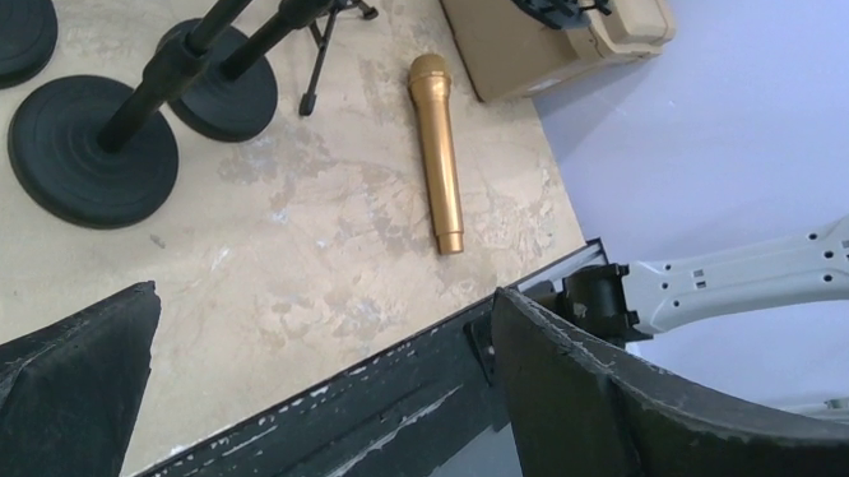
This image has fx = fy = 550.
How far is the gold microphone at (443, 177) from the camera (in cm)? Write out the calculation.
Physical span ≈ 22.9 cm
Endpoints: (426, 55), (454, 252)
Span in pixels = √((454 - 426)² + (252 - 55)²) = 199 px
Distance from the camera = focal length × physical span / span in pixels = 550 × 22.9 / 199 = 63.3 cm
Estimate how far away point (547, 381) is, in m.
0.107
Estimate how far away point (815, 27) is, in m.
0.659
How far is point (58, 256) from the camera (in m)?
0.342
